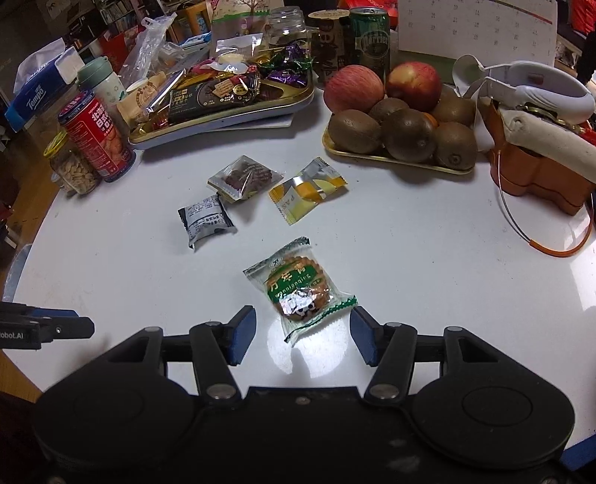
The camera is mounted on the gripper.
[request] Quick one: depth of the spot at pixel (480, 185)?
[reply] Approximately 0.276 m
[request] Quick one: depth of the spot at pixel (353, 156)?
[reply] Approximately 0.306 m
[request] Quick one: depth of the spot at pixel (313, 29)?
[reply] Approximately 0.322 m
